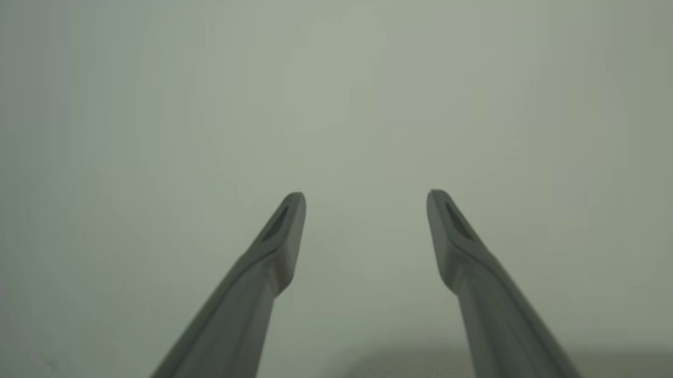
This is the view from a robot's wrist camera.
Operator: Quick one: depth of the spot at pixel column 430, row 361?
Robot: Close to 0.404m.
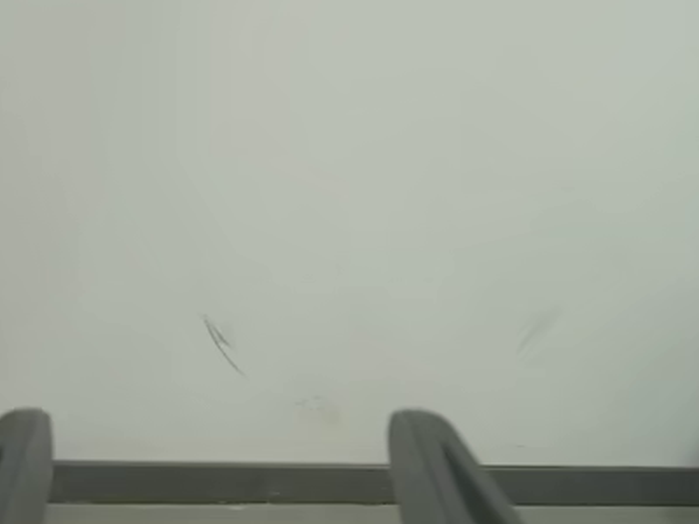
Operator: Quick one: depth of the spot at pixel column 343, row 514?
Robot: Close to 0.759m.
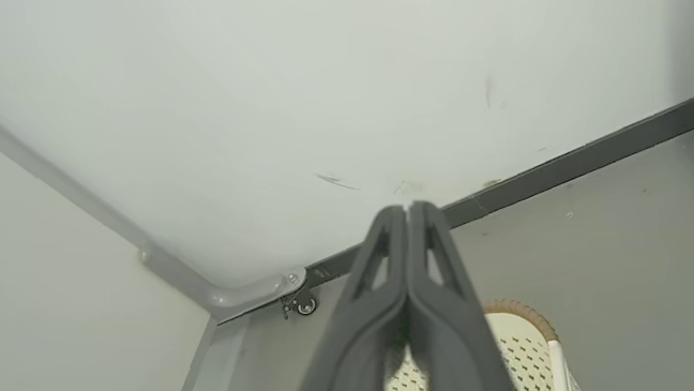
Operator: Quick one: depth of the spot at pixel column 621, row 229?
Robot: Close to 0.603m.
